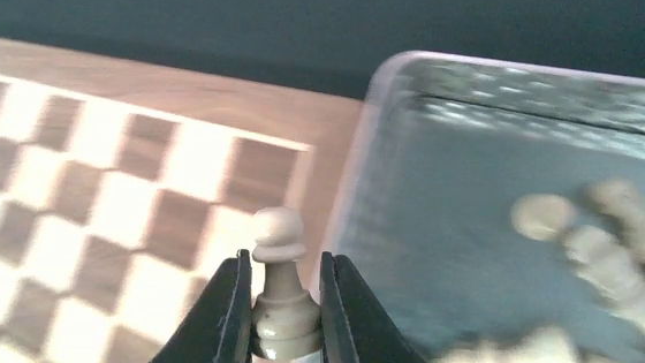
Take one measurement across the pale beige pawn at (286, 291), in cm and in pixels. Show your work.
Real size ≈ 2.8 cm
Edge pixels: (286, 208), (286, 360)
Size in pixels = 360 − 208 = 152 px
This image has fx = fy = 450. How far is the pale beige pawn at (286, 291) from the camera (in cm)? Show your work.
Depth = focal length × real size ÷ size in pixels = 450 × 2.8 ÷ 152 = 8.3 cm
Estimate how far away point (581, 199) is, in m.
0.159
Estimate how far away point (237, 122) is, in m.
0.195
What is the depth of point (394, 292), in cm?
17.3
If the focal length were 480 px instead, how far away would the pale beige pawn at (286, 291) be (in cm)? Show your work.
Depth = focal length × real size ÷ size in pixels = 480 × 2.8 ÷ 152 = 8.8 cm
